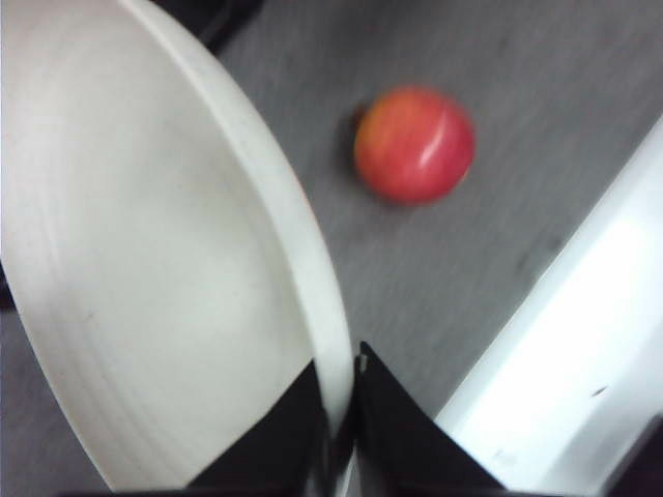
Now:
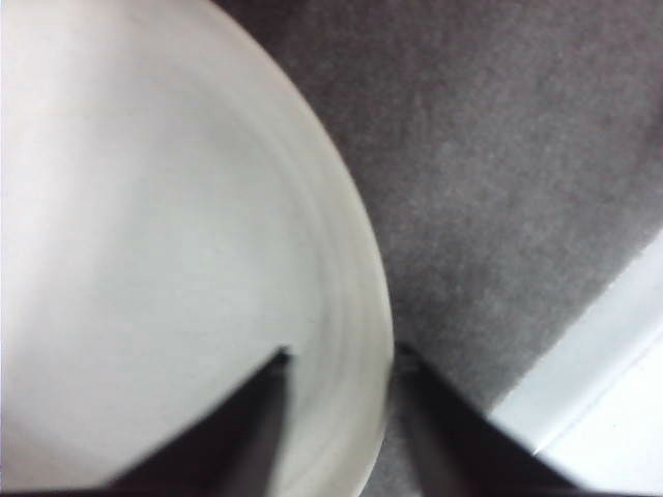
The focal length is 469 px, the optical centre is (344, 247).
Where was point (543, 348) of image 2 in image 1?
[487, 342]
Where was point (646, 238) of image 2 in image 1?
[518, 302]
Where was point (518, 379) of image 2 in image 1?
[478, 356]
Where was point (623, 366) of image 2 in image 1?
[514, 349]
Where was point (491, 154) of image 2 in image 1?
[469, 270]
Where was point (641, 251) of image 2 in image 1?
[517, 306]
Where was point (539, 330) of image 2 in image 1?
[485, 335]
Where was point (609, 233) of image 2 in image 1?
[506, 299]
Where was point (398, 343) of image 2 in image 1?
on the gripper
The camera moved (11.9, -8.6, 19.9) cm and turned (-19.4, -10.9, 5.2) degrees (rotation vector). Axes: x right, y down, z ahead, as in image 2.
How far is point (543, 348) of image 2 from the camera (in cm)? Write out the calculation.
Same point in image 1: (487, 342)
Lens distortion: small
With the camera's turn undone = (487, 342) rotated by (19.4, 10.9, -5.2) degrees = (593, 164)
Parallax in y = 164 − 348 = -184 px
Pixels from centre = 164 − 247 = -83 px
Depth = (focal length × move down − pixels from centre × move ahead) / parallax = (469 × (-8.6) − (-83) × 19.9) / (-184) = (-4033.4 − (-1651.7)) / (-184) = -2381.7 / (-184) = 12.9 cm
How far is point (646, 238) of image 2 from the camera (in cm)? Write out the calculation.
Same point in image 1: (518, 302)
Lens distortion: small
With the camera's turn undone = (518, 302) rotated by (19.4, 10.9, -5.2) degrees = (633, 116)
Parallax in y = 116 − 238 = -122 px
Pixels from centre = 116 − 247 = -131 px
Depth = (focal length × move down − pixels from centre × move ahead) / parallax = (469 × (-8.6) − (-131) × 19.9) / (-122) = (-4033.4 − (-2606.9)) / (-122) = -1426.5 / (-122) = 11.7 cm
